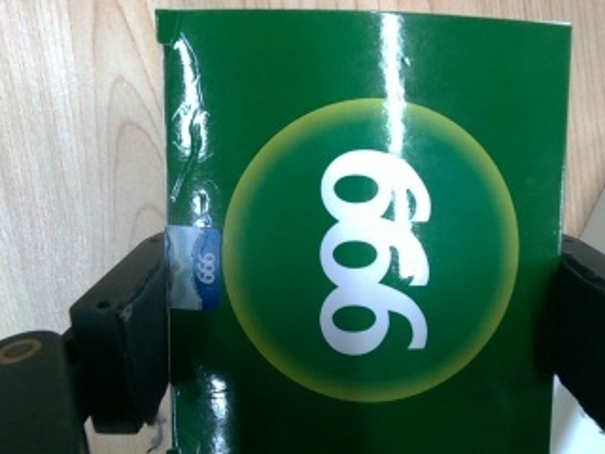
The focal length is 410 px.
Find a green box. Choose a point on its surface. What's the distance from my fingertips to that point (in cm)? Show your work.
Where the fingertips would meet: at (355, 250), depth ≈ 11.2 cm
Green box: at (365, 125), depth ≈ 6.3 cm
Forward = object depth - fingertip depth = 6.3 - 11.2 = -4.9 cm
Right of the fingertips ≈ -0.2 cm
Down from the fingertips ≈ -2.2 cm
Straight-line distance = √(forward² + right² + down²) = √((-4.9)² + (-0.2)² + (-2.2)²) = 5.4 cm
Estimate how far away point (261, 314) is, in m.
0.064
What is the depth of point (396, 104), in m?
0.063
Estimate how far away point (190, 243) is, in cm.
6.4
